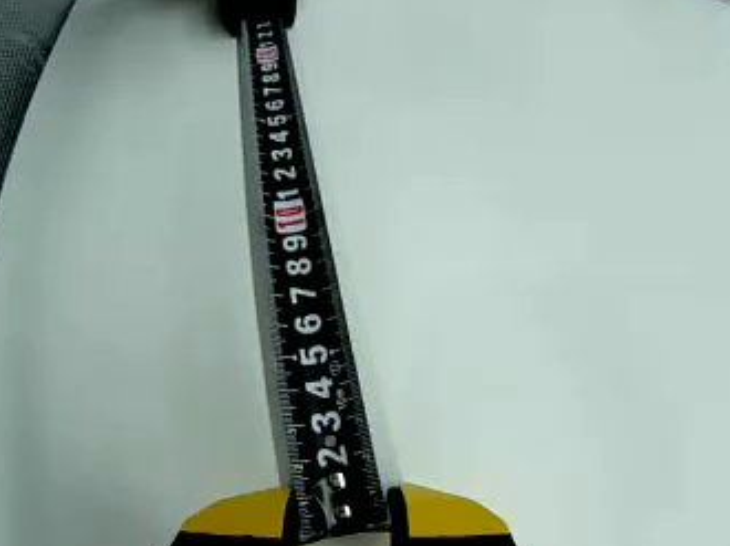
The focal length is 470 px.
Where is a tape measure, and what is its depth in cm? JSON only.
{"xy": [319, 407], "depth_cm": 13.1}
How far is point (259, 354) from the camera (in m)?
0.150
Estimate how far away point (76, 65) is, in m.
0.233
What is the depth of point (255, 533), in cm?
7.7
